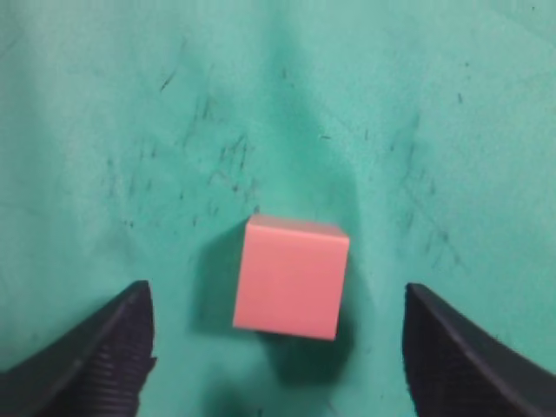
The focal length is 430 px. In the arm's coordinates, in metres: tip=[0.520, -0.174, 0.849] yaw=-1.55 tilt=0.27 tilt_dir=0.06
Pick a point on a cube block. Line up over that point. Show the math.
Cube block: pixel (291, 278)
Where the gripper would land: (275, 280)
Gap right in the picture ≈ 0.005 m
Gap up in the picture ≈ 0.000 m
Picture right, in the arm's axes = (cos(yaw), sin(yaw)) = (cos(-1.55), sin(-1.55)) = (0.021, -1.000)
Picture up, in the arm's axes = (-sin(yaw), cos(yaw)) = (1.000, 0.021)
Move = gap right × picture right + gap up × picture up = 0.005 × (0.021, -1.000) + 0.000 × (1.000, 0.021) = (0.000, -0.005) m
Goal = tip + move = (0.520, -0.174) + (0.000, -0.005) = (0.520, -0.179) m
Distance to move = √(0.000² + (-0.005)²) = 0.005 m
Lined up already (within 0.02 m)? 0.005 < 0.02, so yes
